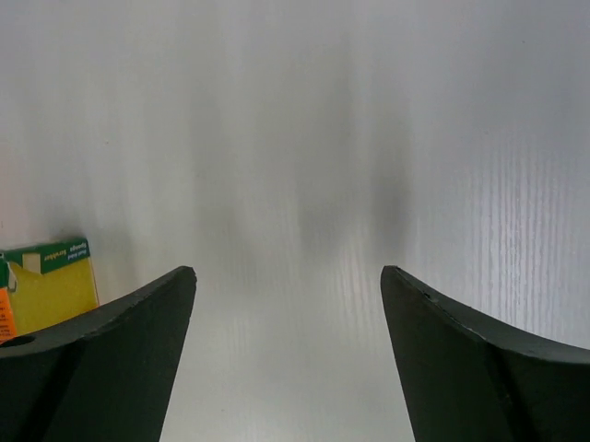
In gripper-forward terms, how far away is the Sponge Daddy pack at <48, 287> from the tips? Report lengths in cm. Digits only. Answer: 5.3
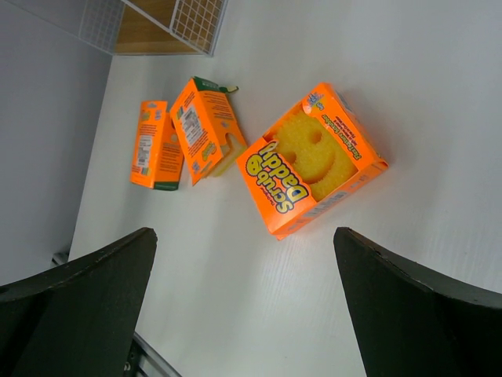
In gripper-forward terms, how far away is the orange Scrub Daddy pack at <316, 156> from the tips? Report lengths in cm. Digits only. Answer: 14.5
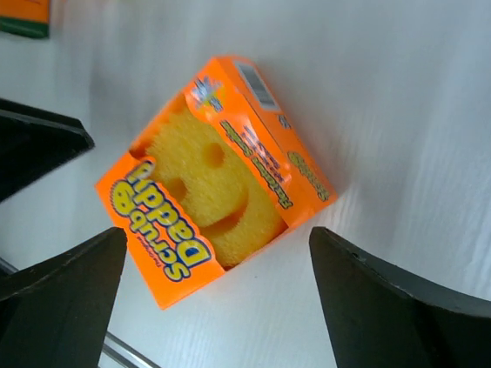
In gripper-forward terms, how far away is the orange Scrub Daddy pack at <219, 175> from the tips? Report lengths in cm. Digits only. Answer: 4.9
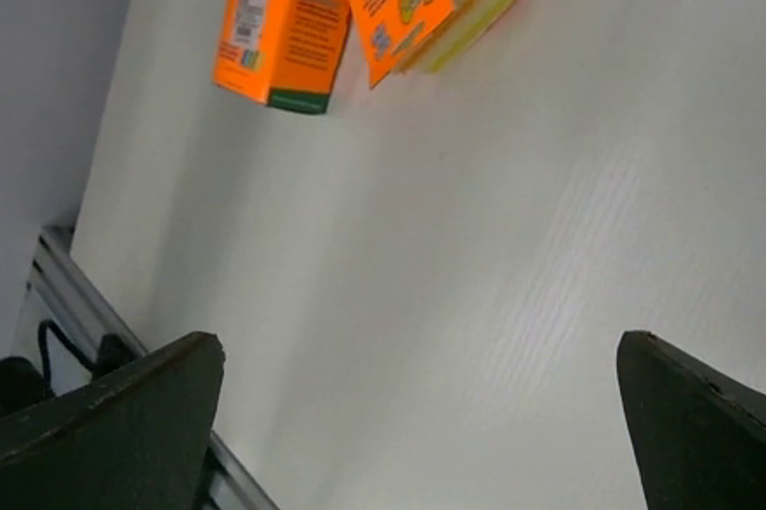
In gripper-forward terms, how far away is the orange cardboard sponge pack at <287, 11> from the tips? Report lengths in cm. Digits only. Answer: 28.1
